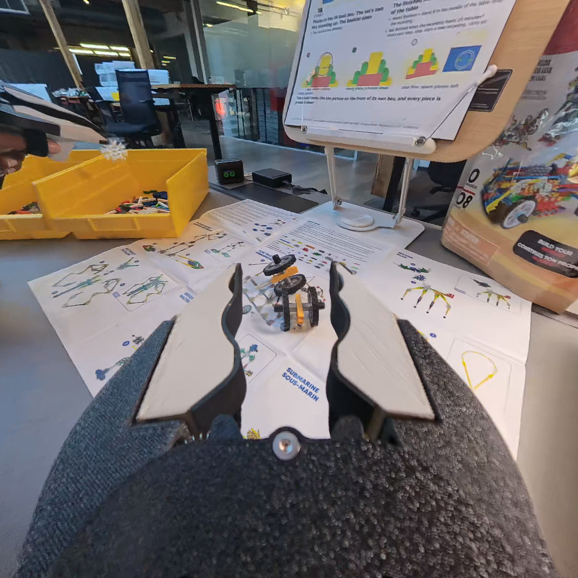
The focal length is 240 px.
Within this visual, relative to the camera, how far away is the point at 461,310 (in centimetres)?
29.9

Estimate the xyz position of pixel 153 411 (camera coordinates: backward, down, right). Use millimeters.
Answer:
(-62, 31, -34)

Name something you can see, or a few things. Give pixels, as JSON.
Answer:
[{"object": "wheeled sub-assembly", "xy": [292, 295]}]

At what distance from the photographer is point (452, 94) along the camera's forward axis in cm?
29.0

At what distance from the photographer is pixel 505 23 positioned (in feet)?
0.841

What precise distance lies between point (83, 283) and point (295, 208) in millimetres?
420

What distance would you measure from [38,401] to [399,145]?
488mm

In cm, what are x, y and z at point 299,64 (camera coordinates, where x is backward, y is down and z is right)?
(-41.5, -38.3, 1.7)

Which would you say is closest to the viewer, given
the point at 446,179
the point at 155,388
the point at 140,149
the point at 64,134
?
the point at 155,388

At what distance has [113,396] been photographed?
2.57 inches

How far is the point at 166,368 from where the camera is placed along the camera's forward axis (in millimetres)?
73

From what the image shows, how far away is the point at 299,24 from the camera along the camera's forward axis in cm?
371.2

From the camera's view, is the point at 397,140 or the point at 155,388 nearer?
the point at 155,388

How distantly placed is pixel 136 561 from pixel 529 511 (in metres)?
0.070

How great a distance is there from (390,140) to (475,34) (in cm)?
12.5

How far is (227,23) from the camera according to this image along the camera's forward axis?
4490 mm

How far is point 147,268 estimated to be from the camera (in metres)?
0.377

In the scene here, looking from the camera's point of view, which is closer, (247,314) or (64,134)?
(247,314)
